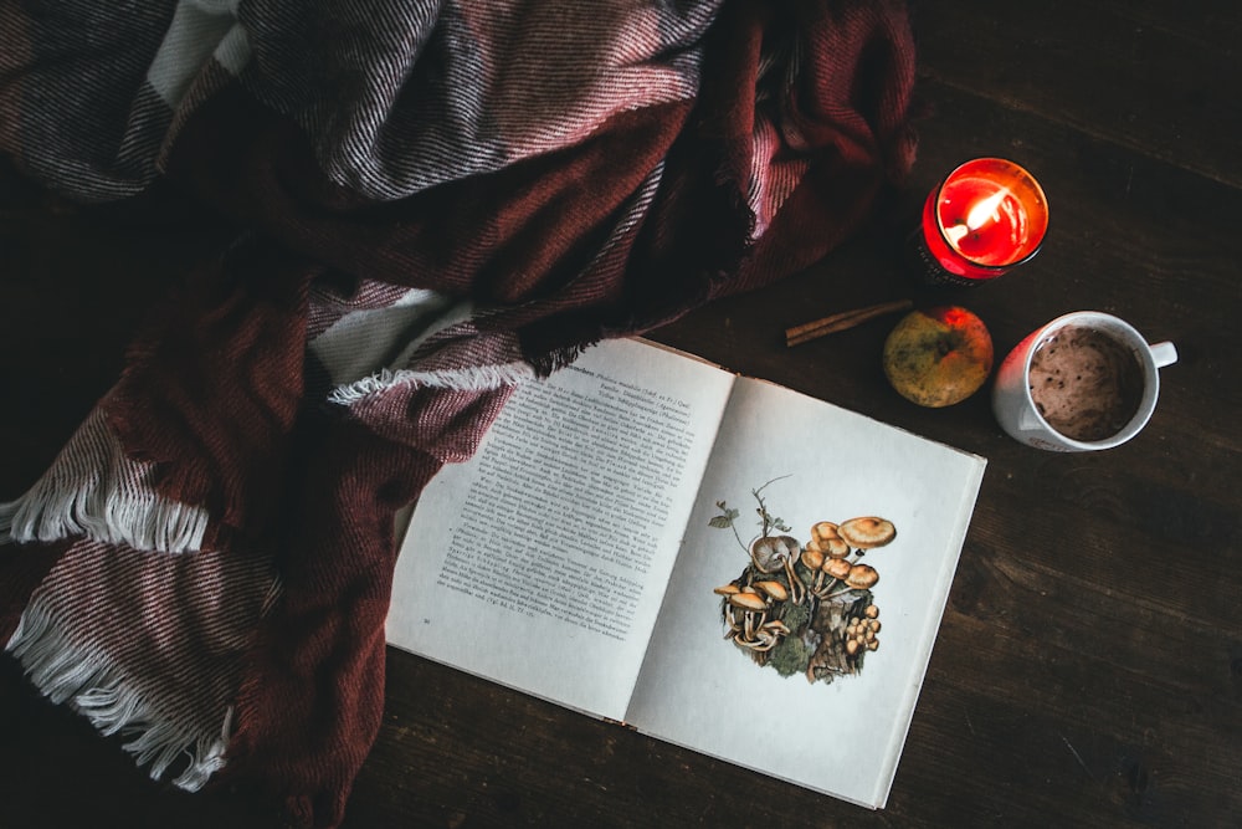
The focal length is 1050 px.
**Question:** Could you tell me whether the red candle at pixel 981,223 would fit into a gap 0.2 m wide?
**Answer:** Yes.

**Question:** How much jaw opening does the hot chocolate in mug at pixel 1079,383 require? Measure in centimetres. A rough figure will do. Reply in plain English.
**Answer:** To fit around the hot chocolate in mug at pixel 1079,383, the fingers should spread 8 cm.

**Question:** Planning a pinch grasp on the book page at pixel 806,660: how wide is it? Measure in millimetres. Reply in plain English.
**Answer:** The width across the book page at pixel 806,660 works out to 159 mm.

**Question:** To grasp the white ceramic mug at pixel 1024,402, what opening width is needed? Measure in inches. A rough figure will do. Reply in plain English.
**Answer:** The width of the white ceramic mug at pixel 1024,402 is 3 in.

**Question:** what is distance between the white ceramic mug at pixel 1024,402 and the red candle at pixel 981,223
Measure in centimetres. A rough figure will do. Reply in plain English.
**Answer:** A string stretched from the white ceramic mug at pixel 1024,402 to the red candle at pixel 981,223 would measure 11 cm.

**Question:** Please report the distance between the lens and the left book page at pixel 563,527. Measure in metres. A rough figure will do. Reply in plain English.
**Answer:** The left book page at pixel 563,527 lies at roughly 0.63 m from the camera.

